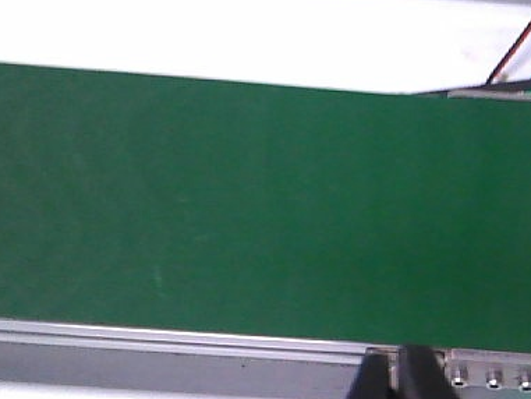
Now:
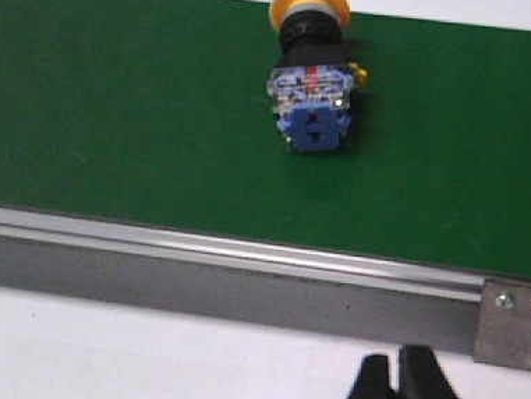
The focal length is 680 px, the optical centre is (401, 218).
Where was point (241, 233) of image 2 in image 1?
[130, 319]
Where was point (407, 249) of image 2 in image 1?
[294, 323]
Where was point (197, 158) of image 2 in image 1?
[82, 242]
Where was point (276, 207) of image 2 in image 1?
[164, 289]
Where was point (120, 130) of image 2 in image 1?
[1, 217]
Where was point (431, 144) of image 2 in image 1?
[315, 214]
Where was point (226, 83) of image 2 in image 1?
[109, 160]
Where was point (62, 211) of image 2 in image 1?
out of view
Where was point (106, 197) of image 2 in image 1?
out of view
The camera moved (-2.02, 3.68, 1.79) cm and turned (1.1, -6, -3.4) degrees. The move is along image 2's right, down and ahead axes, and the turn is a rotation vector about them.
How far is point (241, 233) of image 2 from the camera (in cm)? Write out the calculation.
Same point in image 1: (130, 319)
Lens distortion: small
Without the rotation = (130, 319) rotated by (-1.1, 6, 3.4) degrees = (203, 315)
Parallax in y = 315 − 233 = 82 px
Pixels from centre = 315 − 218 = 97 px
Depth = (focal length × move down − pixels from centre × move ahead) / parallax = (680 × 3.68 − 97 × 1.79) / 82 = (2502.4 − 173.63) / 82 = 2328.77 / 82 = 28.4 cm
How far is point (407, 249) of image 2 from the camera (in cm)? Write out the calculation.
Same point in image 1: (294, 323)
Lens distortion: small
Without the rotation = (294, 323) rotated by (-1.1, 6, 3.4) degrees = (359, 331)
Parallax in y = 331 − 249 = 82 px
Pixels from centre = 331 − 218 = 113 px
Depth = (focal length × move down − pixels from centre × move ahead) / parallax = (680 × 3.68 − 113 × 1.79) / 82 = (2502.4 − 202.27) / 82 = 2300.13 / 82 = 28.1 cm
